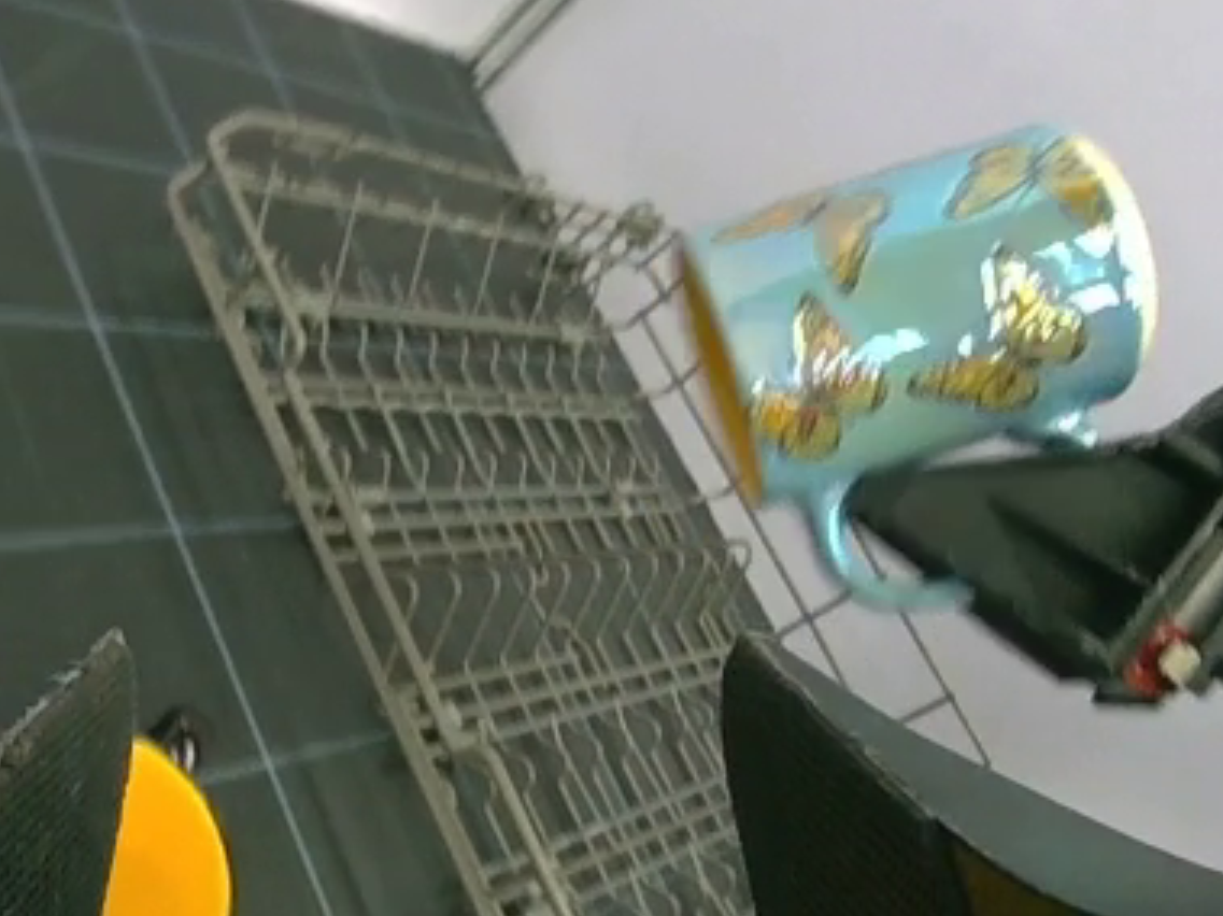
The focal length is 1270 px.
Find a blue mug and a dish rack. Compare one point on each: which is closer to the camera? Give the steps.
Blue mug: at (943, 301), depth: about 33.5 cm
Dish rack: at (427, 317), depth: about 73.2 cm
Comparison: 33.5 < 73.2
Answer: blue mug
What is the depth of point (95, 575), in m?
0.497
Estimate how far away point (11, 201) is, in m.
0.574
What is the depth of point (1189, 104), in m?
0.737
